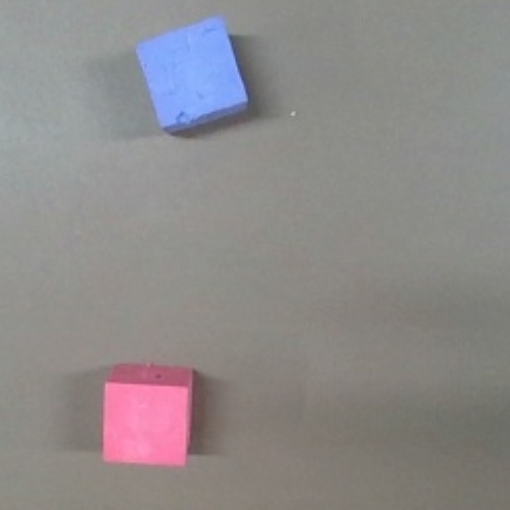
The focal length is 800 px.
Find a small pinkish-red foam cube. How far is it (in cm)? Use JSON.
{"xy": [149, 397], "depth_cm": 56.8}
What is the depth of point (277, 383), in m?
0.622
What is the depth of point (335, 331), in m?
0.614
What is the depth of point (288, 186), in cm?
59.9
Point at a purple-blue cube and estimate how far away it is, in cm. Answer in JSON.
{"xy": [190, 67], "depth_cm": 53.0}
